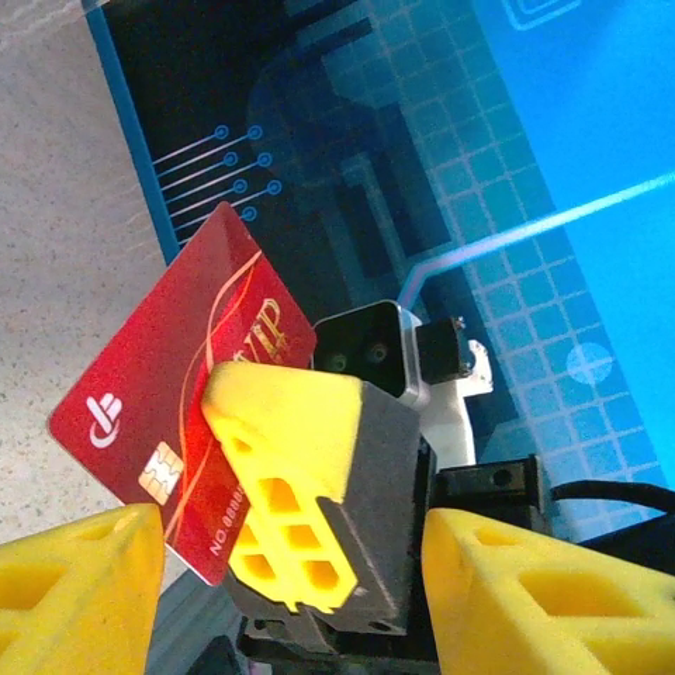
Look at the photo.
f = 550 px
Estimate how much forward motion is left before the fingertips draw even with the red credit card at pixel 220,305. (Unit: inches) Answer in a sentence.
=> Along the tool axis, the red credit card at pixel 220,305 sits beyond the tool tip by 2.4 inches.
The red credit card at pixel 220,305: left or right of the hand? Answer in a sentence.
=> In the photo, the red credit card at pixel 220,305 is found to the left of the gripper.
